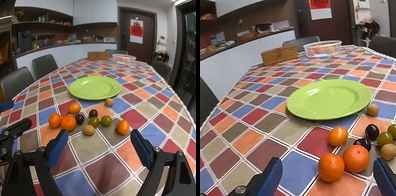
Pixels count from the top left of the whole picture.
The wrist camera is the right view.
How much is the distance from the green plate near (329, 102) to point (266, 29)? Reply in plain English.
I'd say 1.971 m.
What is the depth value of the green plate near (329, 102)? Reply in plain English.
I'd say 0.377 m.
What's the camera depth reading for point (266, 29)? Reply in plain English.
Close to 1.996 m.
